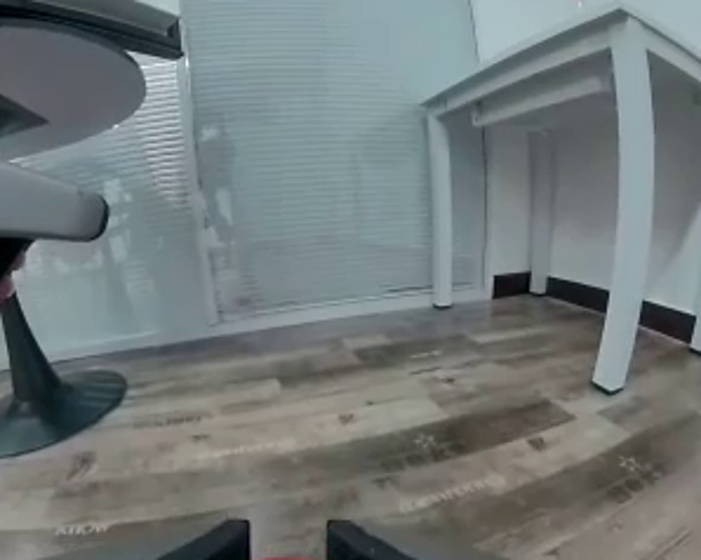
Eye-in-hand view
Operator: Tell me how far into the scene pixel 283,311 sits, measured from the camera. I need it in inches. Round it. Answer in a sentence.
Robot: It's roughly 48 in from the lens.
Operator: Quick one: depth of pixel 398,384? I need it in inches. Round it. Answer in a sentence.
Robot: I'd estimate 29 in.
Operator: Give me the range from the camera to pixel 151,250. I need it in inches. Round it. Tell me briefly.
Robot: Around 41 in.
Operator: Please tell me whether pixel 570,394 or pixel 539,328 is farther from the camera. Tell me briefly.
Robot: Farther: pixel 539,328
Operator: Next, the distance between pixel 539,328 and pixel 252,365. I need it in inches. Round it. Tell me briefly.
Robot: 35 in or so.
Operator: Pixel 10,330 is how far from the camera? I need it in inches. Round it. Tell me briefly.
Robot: 22 in, roughly.
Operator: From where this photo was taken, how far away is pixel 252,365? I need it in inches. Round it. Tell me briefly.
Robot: Looks like 34 in.
